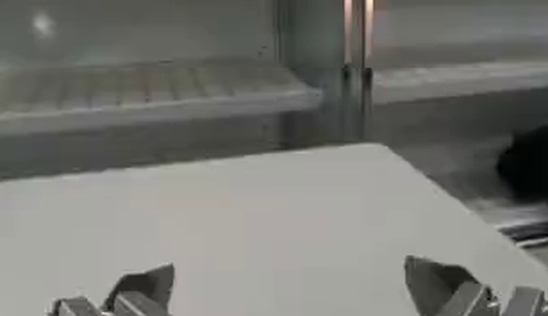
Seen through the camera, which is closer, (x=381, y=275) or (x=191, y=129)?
(x=381, y=275)

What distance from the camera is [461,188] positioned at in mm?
1628

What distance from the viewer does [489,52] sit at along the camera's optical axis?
5.180ft

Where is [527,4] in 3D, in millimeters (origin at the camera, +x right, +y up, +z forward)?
(741, 447, 1707)

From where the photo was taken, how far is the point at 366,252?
0.470 meters

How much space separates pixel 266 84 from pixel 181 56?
33.2cm

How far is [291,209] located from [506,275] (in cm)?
19.9

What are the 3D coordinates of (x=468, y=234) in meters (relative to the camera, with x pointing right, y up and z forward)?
(0.162, -0.064, 0.490)

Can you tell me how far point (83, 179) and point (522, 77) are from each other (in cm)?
109.0

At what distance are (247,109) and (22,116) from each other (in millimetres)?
437

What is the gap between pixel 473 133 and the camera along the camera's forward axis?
69.13 inches

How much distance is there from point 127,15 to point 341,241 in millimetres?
1159

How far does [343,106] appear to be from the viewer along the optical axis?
1170 millimetres

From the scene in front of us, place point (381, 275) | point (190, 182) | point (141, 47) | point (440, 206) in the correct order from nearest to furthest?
point (381, 275) < point (440, 206) < point (190, 182) < point (141, 47)

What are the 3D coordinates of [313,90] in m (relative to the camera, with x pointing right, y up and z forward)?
(0.085, 0.146, 1.272)

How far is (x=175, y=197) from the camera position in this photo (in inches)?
23.03

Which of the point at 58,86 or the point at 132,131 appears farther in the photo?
the point at 132,131

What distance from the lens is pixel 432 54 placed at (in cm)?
158.8

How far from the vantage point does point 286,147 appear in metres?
1.612

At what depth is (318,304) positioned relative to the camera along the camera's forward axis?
15.85 inches

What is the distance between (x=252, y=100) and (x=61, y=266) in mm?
796

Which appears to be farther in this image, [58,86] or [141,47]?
[141,47]

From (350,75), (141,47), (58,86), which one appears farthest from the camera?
(141,47)
